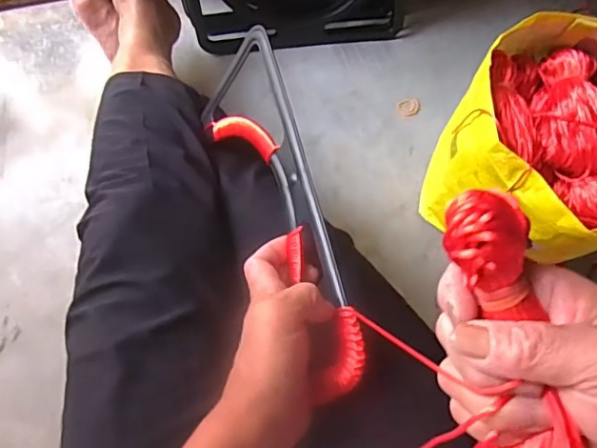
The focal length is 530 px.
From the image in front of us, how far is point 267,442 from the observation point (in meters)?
0.32

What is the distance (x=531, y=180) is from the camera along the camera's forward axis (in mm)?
541

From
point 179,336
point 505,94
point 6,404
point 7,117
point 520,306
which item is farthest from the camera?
point 7,117

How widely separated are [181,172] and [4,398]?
1.605ft

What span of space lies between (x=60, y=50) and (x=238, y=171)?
517 mm

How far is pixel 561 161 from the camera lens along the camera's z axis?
23.48 inches

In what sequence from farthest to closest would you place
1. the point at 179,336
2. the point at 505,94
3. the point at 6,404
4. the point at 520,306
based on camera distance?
the point at 6,404, the point at 505,94, the point at 179,336, the point at 520,306

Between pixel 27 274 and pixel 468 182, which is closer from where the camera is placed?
pixel 468 182

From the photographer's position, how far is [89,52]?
2.811ft

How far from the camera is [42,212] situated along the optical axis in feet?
2.61

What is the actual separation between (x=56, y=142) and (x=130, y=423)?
59.6 cm

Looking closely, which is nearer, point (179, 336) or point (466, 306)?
point (466, 306)

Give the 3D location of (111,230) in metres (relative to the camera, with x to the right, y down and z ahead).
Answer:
(-0.151, 0.005, 0.431)

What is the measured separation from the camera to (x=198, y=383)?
38.5 cm

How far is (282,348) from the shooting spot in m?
0.32

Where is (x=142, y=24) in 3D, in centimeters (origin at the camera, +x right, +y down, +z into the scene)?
(-19.5, -24.9, 66.5)

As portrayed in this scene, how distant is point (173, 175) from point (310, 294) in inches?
7.80

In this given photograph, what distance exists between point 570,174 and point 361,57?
392 mm

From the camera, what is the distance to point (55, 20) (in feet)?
2.83

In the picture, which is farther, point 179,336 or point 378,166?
point 378,166

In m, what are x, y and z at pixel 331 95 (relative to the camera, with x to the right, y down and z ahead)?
(0.052, -0.199, 0.831)

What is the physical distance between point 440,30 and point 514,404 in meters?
0.77

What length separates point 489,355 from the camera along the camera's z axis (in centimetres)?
22.4
